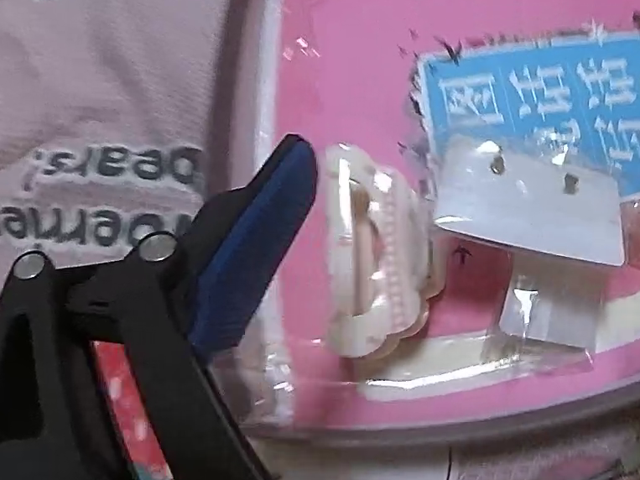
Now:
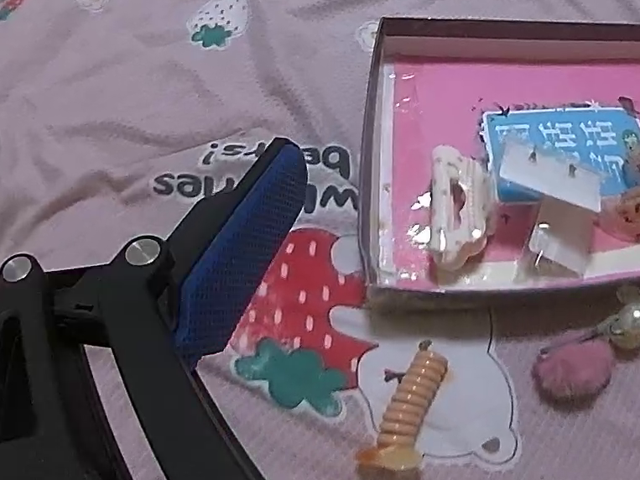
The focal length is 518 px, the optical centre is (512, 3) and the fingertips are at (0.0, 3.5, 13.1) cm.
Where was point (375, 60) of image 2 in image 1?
out of view
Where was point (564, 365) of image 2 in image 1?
out of view
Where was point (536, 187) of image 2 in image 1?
[507, 233]
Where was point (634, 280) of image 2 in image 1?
out of view
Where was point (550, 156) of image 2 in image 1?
[531, 150]
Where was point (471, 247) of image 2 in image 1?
[402, 333]
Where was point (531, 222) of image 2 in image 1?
[502, 278]
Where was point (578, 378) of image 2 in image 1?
out of view
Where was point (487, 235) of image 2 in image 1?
[430, 298]
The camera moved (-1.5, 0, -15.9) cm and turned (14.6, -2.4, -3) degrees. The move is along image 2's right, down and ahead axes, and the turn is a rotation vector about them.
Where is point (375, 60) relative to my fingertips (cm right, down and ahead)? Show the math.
In image 1: out of view, so can't triangulate
Depth: about 36.2 cm
Right of the camera: about -9.9 cm
Down from the camera: about 4.1 cm
Offset = (right, down, depth) - fingertips = (-9.9, 4.1, 36.2) - (0.0, 3.5, 13.1) = (-9.9, 0.6, 23.1) cm
Would the fingertips close on that exact spot? no
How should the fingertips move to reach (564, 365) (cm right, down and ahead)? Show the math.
In image 1: out of view, so can't triangulate
Depth: about 20.8 cm
Right of the camera: about 2.6 cm
Down from the camera: about 17.8 cm
Offset = (right, down, depth) - fingertips = (2.6, 17.8, 20.8) - (0.0, 3.5, 13.1) = (2.6, 14.3, 7.7) cm
Would the fingertips close on that exact spot? no
